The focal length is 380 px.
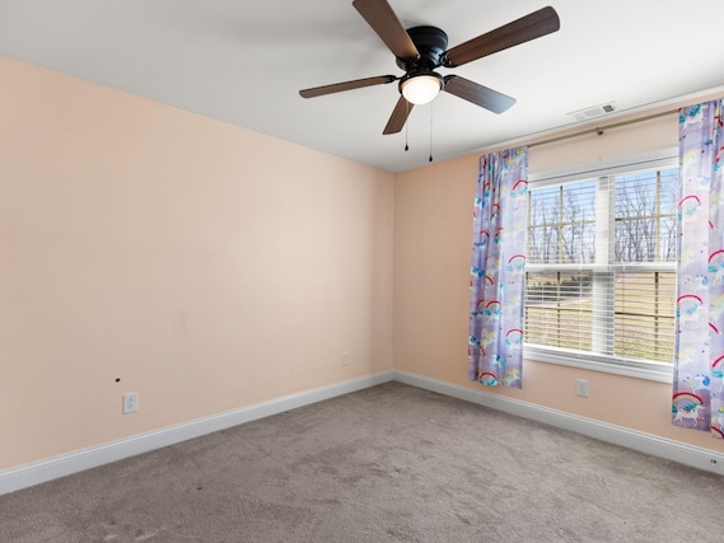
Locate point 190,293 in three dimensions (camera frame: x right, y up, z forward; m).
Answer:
(-1.28, -0.16, 2.80)

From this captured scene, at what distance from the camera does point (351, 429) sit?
301 cm

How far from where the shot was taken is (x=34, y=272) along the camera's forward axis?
7.06 ft

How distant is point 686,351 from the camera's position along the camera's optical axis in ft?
8.04

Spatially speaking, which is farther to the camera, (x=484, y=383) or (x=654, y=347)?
(x=484, y=383)

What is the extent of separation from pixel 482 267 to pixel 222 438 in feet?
8.51

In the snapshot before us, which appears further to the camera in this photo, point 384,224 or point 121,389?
point 384,224

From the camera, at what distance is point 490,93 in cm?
202

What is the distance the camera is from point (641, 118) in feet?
8.81

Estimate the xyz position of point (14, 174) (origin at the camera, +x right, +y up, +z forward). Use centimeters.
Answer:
(-196, 54, 209)

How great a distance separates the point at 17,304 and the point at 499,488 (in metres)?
2.94

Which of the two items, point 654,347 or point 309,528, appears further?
point 654,347

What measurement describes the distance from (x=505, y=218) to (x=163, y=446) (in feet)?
10.5

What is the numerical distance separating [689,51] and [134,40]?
114 inches

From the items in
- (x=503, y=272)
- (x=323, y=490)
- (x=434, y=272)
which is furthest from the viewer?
(x=434, y=272)

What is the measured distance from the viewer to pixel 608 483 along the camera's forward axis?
7.40 ft

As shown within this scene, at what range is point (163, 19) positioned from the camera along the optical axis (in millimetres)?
1780

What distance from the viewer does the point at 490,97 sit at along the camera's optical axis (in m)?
2.05

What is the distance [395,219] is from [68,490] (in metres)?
3.62

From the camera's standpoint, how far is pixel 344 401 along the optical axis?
3664 mm

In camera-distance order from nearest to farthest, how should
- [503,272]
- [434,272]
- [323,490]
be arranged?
[323,490] → [503,272] → [434,272]

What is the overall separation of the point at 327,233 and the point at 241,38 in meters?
2.06

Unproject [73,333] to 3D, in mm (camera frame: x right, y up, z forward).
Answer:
(-1768, -381, 2281)
